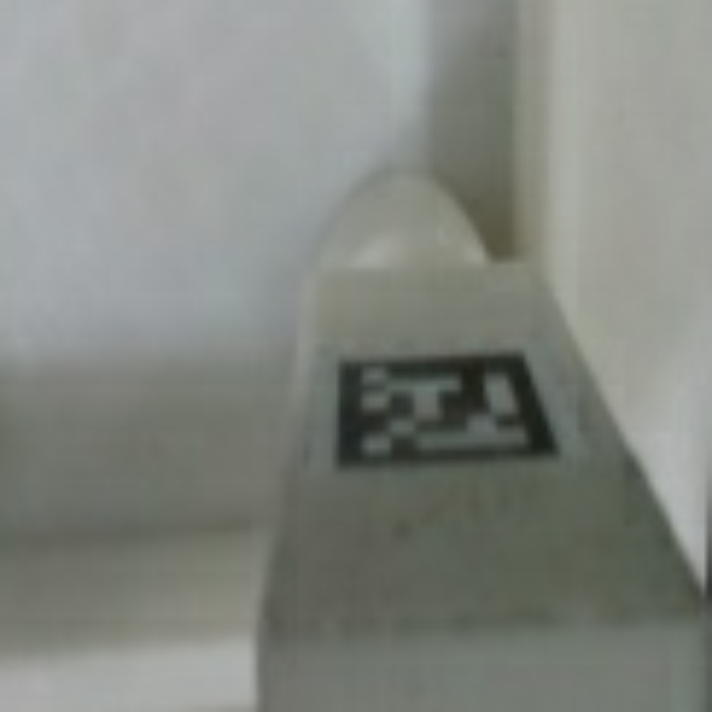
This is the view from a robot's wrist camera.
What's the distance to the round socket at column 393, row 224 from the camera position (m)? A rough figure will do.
The depth is 0.15 m.
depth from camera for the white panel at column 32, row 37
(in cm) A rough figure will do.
I'd say 15 cm.
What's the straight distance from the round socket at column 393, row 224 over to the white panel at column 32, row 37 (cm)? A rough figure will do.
Estimated: 6 cm.
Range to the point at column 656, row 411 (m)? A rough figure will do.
Maybe 0.14 m.
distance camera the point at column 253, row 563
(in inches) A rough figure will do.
6 in from the camera.
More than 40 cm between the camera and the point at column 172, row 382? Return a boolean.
False
